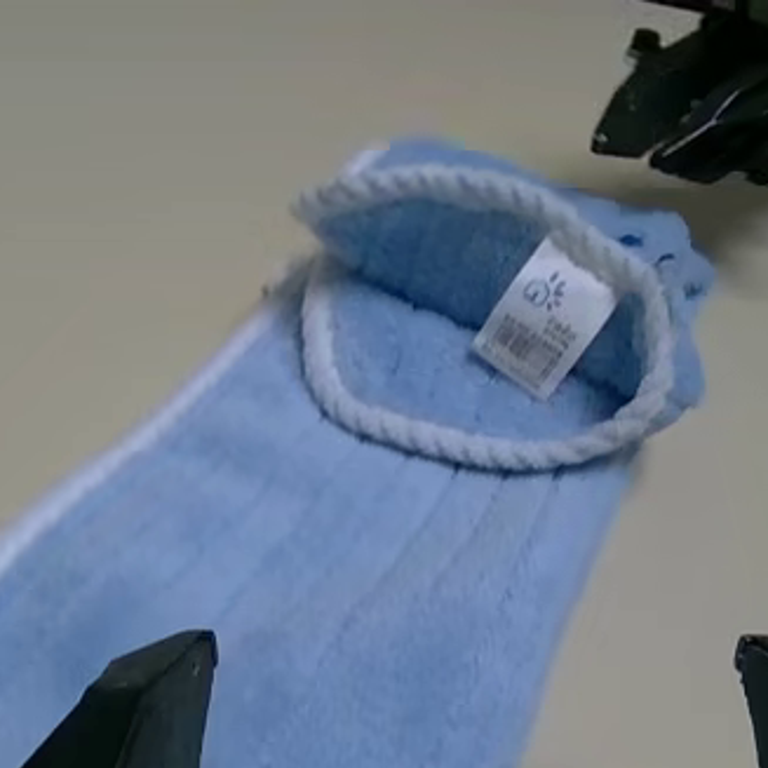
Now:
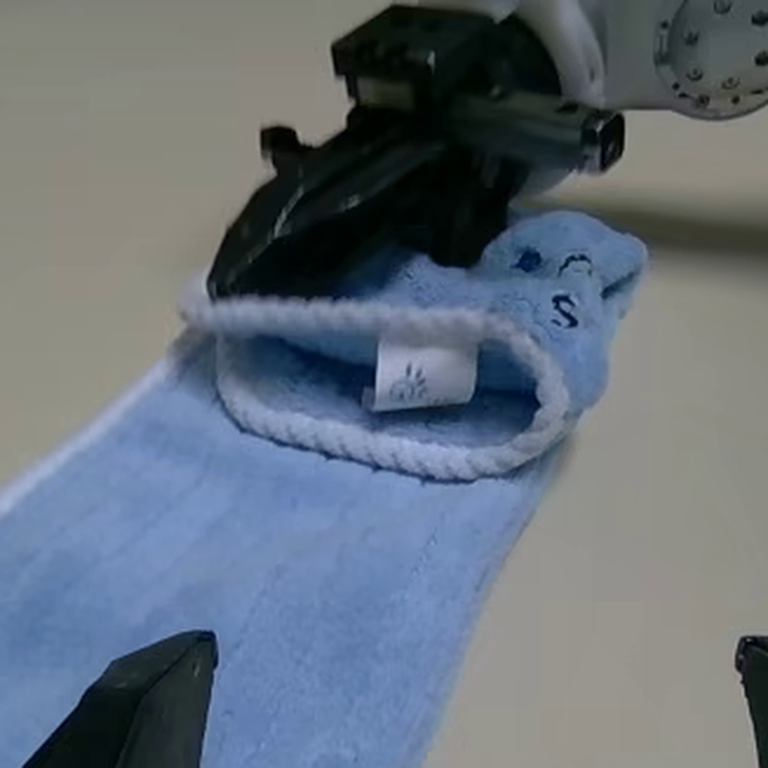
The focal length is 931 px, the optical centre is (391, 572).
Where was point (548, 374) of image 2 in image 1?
moved
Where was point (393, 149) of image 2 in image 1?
moved
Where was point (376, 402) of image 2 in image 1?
moved
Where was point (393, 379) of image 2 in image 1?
moved
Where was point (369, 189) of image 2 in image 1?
moved
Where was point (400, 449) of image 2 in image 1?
moved
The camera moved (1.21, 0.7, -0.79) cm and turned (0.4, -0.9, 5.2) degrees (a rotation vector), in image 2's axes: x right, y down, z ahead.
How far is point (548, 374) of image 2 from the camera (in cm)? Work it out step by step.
In image 1: it moved, so can't triangulate
Depth ≈ 21.7 cm
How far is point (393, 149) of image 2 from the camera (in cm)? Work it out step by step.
In image 1: it moved, so can't triangulate
Depth ≈ 23.8 cm
